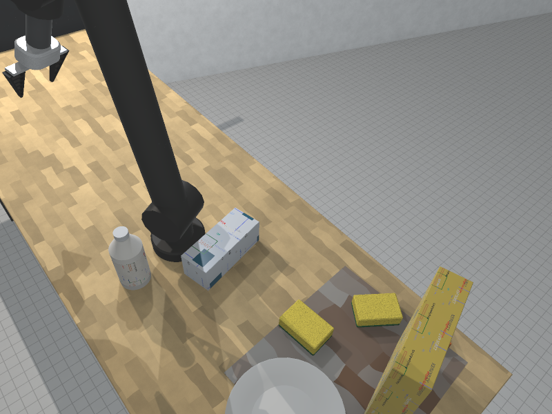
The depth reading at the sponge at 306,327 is 90.5 cm.
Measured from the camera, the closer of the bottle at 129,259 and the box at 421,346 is the box.
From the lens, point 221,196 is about 119.5 cm away.
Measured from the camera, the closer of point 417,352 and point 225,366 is point 417,352.
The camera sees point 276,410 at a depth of 82.1 cm.
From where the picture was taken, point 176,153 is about 130.5 cm away.
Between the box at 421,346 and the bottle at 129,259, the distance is 58.9 cm.
